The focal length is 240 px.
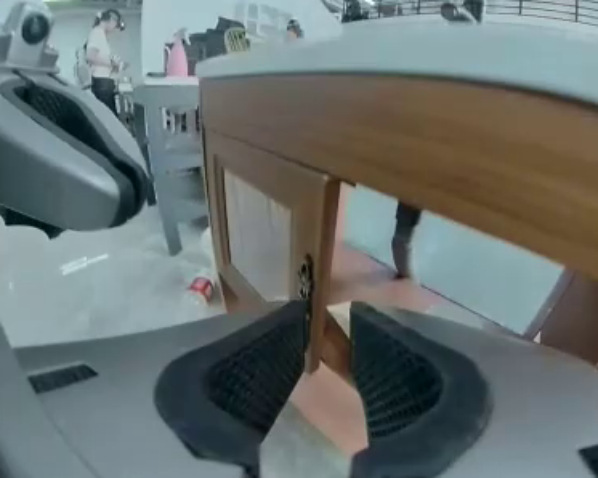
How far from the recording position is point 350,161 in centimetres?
16.4

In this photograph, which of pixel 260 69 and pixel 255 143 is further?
pixel 255 143

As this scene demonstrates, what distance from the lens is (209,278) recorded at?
2.993 ft

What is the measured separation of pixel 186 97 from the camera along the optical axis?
814 mm

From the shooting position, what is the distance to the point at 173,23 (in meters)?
2.167

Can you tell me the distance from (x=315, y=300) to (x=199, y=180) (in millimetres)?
1333

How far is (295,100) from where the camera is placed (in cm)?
18.5

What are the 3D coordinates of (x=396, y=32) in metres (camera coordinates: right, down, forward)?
(0.054, -0.116, 0.100)

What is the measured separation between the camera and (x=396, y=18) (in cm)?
427.8

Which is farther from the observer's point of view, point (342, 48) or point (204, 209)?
point (204, 209)

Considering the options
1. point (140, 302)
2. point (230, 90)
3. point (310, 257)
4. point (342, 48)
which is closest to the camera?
point (342, 48)

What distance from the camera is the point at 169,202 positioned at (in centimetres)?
99.1

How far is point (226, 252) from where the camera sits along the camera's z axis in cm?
43.5

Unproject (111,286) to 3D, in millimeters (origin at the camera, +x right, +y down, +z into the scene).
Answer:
(-784, 228, 930)

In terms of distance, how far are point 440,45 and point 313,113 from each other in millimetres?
108

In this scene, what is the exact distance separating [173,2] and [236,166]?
10.826 feet

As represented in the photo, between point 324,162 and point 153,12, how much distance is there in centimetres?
316.6

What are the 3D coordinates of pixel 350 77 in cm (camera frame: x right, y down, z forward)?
(3.3, -10.7, 13.7)

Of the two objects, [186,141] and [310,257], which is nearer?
[310,257]

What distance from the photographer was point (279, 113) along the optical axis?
207mm

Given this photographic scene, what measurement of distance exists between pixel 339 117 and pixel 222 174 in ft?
0.791

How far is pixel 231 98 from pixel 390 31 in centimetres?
22.3

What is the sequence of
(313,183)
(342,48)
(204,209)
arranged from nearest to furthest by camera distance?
(342,48)
(313,183)
(204,209)
